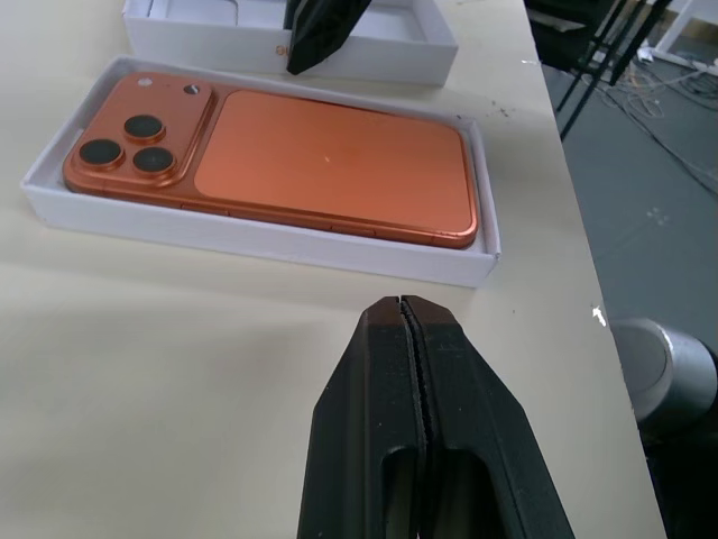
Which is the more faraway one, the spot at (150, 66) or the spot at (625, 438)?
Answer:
spot at (150, 66)
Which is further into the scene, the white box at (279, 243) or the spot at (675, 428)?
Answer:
spot at (675, 428)
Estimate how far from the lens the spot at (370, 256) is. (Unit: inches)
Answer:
6.7
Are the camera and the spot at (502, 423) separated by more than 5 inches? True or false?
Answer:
False
